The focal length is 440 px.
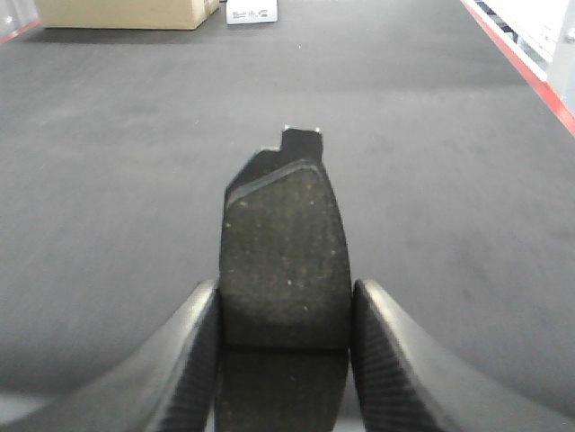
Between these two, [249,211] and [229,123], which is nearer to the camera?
[249,211]

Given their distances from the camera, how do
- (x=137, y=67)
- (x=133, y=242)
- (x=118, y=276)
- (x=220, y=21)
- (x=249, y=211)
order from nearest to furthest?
1. (x=249, y=211)
2. (x=118, y=276)
3. (x=133, y=242)
4. (x=137, y=67)
5. (x=220, y=21)

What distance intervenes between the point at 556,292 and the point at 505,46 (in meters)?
0.716

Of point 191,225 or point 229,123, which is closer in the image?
point 191,225

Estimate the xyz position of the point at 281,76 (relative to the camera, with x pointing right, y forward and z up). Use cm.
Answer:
(-1.1, 88.8, 25.0)

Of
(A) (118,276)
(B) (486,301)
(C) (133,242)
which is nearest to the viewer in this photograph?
(B) (486,301)

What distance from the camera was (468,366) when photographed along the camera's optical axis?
0.256ft

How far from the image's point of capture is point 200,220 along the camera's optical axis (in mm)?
536

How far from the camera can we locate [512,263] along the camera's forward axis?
0.458m

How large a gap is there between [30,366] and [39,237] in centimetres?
17.0

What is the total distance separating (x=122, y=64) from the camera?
97.7 centimetres

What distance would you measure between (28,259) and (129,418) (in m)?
0.512

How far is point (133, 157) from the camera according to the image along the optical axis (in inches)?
26.01

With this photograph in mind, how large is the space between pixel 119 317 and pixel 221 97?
19.41 inches

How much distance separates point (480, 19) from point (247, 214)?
1210mm

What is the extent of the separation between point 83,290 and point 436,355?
0.448 metres

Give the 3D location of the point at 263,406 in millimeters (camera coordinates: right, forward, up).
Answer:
(-7, 126, -58)

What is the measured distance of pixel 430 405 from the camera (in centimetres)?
6.5

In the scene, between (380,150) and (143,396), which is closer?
(143,396)

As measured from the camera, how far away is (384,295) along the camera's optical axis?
0.343 ft

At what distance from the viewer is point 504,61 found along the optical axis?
0.899m

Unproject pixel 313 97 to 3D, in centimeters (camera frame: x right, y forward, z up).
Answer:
(4.7, 80.1, 18.7)

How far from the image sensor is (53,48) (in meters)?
1.089
